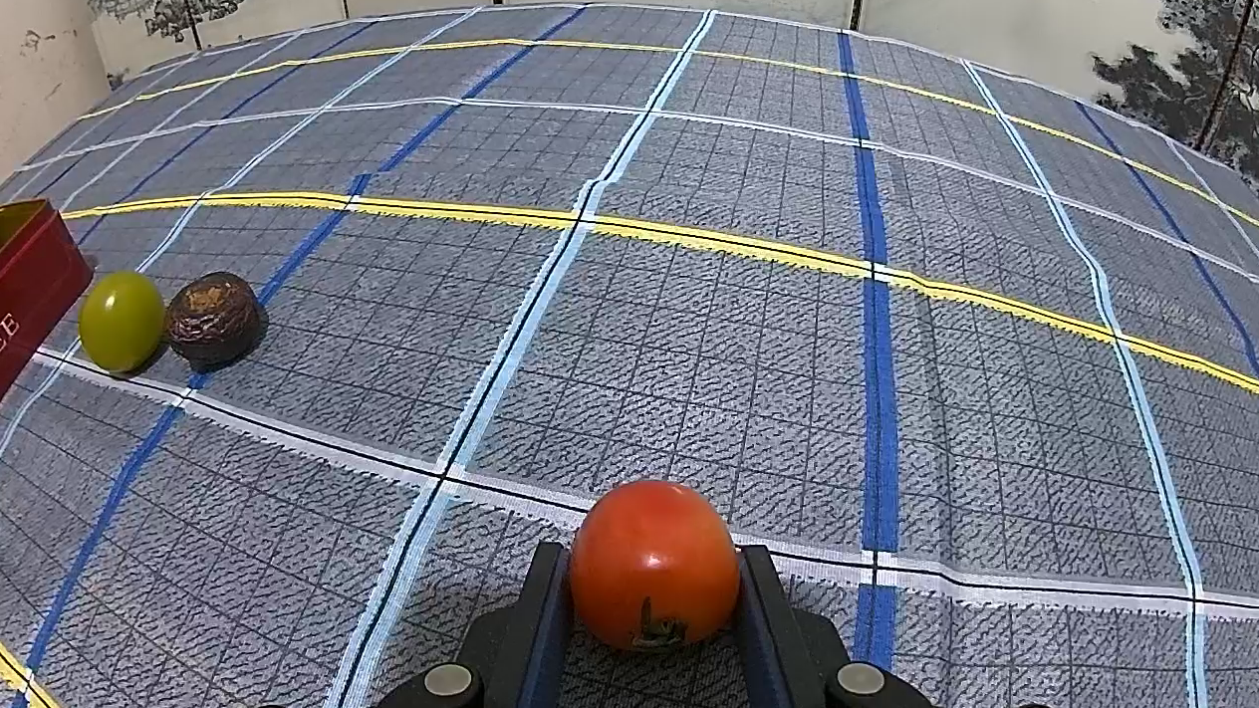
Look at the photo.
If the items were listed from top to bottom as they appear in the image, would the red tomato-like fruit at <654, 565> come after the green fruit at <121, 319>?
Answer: Yes.
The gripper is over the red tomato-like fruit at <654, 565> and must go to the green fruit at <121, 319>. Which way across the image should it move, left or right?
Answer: Left.
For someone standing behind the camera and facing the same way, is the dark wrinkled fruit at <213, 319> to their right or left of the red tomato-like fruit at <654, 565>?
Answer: Left.
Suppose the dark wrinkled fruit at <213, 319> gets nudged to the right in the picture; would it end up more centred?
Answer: Yes.
